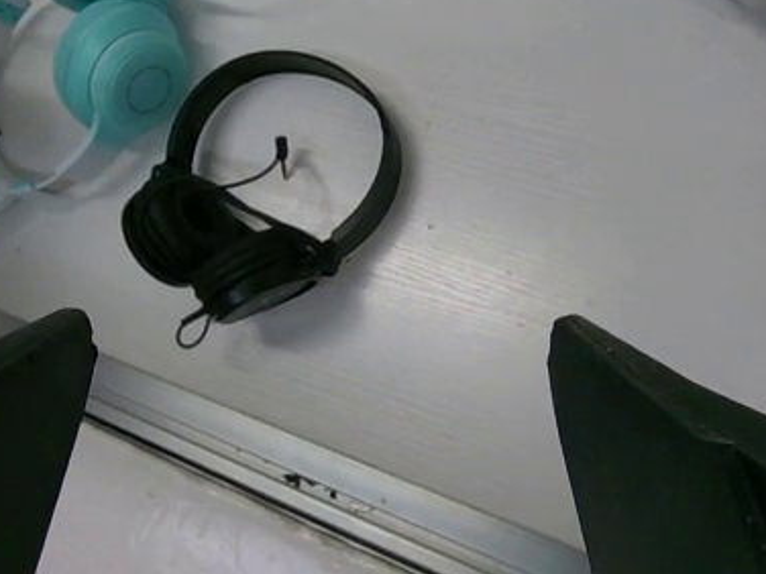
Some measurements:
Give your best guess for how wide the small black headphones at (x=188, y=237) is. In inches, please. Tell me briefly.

Measured across, the small black headphones at (x=188, y=237) comes to 6.7 in.

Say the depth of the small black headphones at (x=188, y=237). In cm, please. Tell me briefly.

The camera is separated from the small black headphones at (x=188, y=237) by 44.9 cm.

